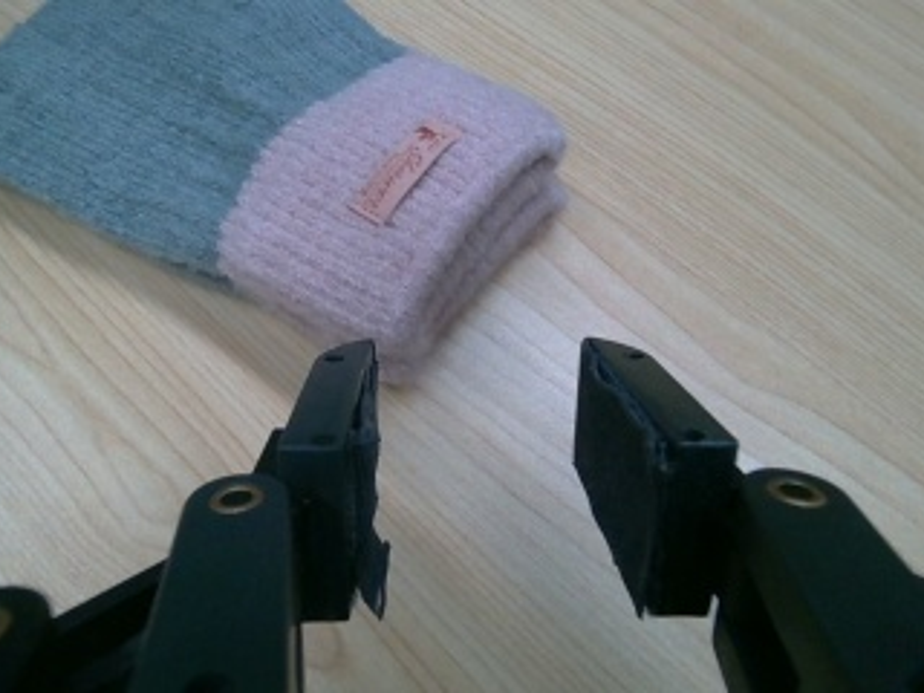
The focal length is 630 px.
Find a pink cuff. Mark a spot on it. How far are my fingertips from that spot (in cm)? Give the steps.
Where the fingertips would meet: pixel (475, 382), depth ≈ 11.2 cm
Pink cuff: pixel (371, 281), depth ≈ 13.5 cm
Ahead = object depth − fingertip depth = 13.5 − 11.2 = 2.3 cm
Right of the fingertips ≈ -2.1 cm
Down from the fingertips ≈ -2.0 cm
Straight-line distance = √(ahead² + right² + down²) = √(2.3² + (-2.1)² + (-2.0)²) = 3.7 cm
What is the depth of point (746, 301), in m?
0.183
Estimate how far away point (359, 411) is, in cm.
8.3
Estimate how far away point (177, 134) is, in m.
0.163
